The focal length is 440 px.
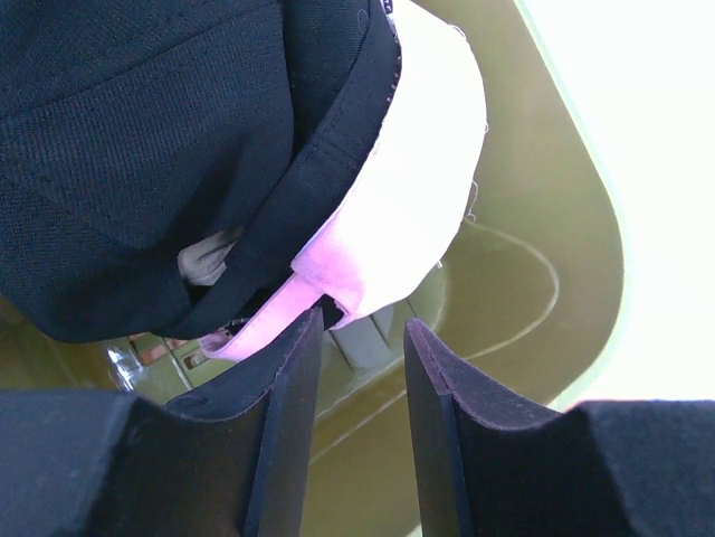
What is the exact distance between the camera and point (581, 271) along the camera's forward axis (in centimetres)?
23.6

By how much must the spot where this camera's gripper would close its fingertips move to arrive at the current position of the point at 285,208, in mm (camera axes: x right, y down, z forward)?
(-28, -42, 11)

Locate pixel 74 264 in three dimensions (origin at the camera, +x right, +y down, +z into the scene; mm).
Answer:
(-76, -2, 113)

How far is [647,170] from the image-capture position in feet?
0.96

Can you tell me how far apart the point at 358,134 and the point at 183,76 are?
0.07 meters

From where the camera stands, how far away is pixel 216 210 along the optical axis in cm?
15.6

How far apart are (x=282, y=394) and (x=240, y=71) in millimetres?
85

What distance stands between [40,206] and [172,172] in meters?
0.03

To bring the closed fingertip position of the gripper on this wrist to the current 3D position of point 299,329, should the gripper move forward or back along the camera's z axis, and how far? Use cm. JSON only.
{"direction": "back", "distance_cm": 2.4}

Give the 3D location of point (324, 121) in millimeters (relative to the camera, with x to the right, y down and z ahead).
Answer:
(-14, -52, 150)

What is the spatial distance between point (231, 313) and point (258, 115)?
9.5 cm

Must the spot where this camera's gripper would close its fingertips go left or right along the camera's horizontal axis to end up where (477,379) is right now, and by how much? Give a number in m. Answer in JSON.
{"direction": "right", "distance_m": 0.025}

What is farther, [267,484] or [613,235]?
[613,235]

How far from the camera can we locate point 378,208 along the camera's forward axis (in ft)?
0.56

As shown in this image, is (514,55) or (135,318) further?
(514,55)

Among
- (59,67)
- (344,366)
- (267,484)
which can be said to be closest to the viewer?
(267,484)

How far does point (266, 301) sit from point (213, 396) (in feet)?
0.36

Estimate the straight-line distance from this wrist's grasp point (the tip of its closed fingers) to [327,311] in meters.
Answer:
0.04

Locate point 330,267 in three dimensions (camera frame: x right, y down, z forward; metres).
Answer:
(-0.014, -0.002, 0.172)

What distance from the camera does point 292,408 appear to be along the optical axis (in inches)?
3.53

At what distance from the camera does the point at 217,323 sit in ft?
0.64

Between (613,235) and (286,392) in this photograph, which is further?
(613,235)

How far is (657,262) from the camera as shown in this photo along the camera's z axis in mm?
344

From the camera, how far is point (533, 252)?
268mm

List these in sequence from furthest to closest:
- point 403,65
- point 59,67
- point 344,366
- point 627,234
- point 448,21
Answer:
point 344,366, point 448,21, point 627,234, point 403,65, point 59,67

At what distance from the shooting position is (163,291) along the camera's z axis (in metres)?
0.17

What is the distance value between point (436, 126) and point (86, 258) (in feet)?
0.44
